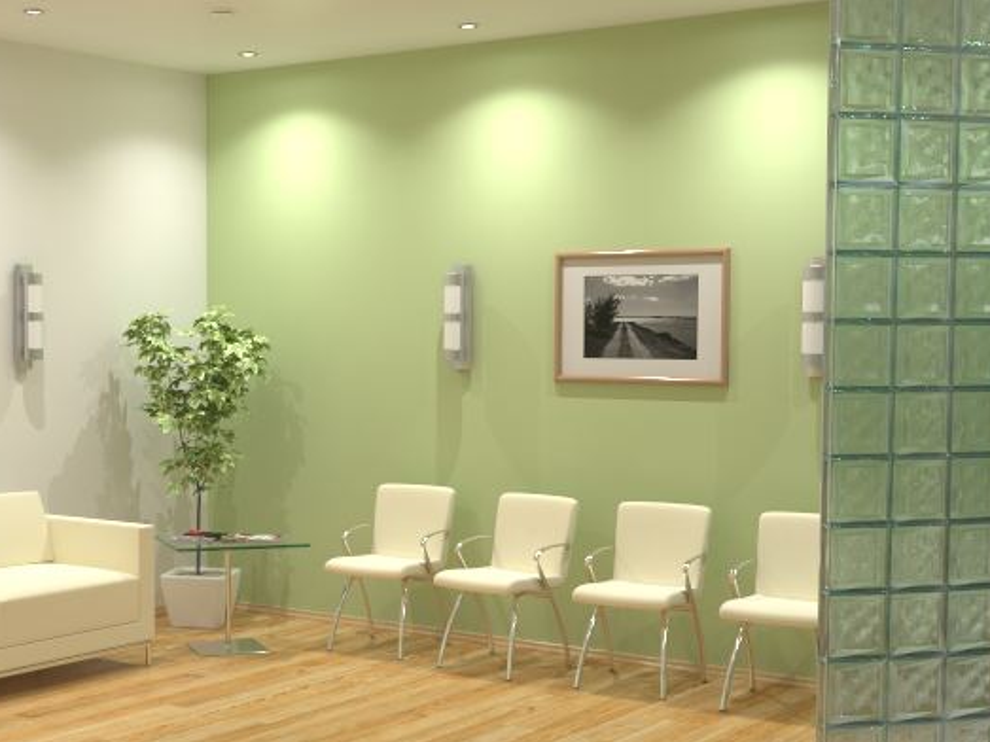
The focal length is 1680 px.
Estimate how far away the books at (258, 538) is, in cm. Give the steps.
Opposite edges: (220, 538), (288, 538)
True size ≈ 37.3 cm
Size in the image = 288 - 220 = 68 px
Distance = focal length × true size / size in the image = 1680 × 37.3 / 68 = 921.5 cm
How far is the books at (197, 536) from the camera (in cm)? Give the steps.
Opposite edges: (174, 537), (228, 537)
True size ≈ 29.9 cm
Size in the image = 228 - 174 = 54 px
Distance = focal length × true size / size in the image = 1680 × 29.9 / 54 = 930.2 cm
